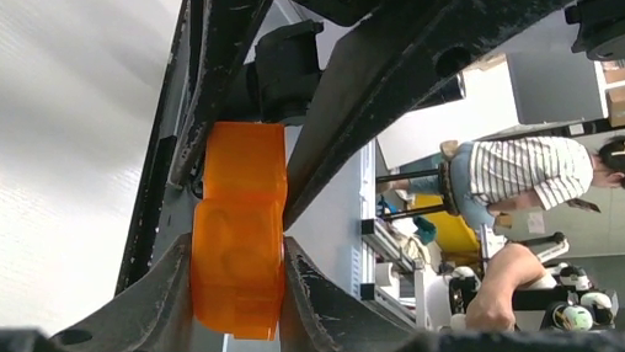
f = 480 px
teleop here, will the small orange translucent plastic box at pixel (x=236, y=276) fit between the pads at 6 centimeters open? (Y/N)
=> Y.
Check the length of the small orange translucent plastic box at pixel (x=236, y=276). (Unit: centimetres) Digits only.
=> 6.1
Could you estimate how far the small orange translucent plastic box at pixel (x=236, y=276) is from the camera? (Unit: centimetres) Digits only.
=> 12.0
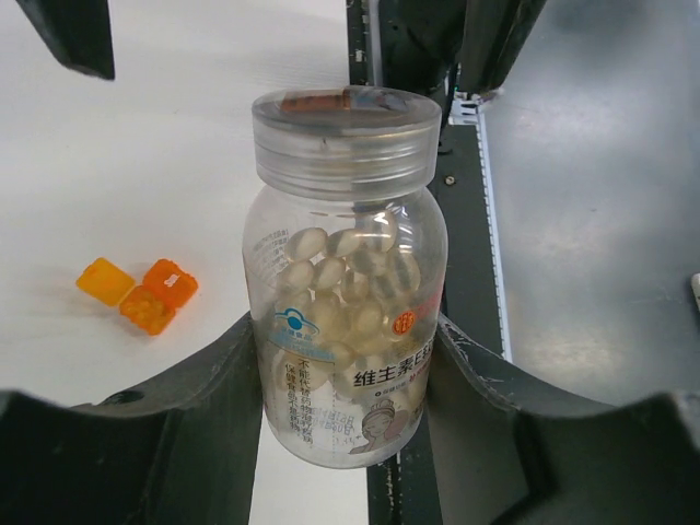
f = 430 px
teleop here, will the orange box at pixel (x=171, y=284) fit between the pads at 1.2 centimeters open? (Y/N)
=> N.
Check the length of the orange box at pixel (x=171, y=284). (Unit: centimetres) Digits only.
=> 4.0
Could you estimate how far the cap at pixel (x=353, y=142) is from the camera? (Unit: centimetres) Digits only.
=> 7.5
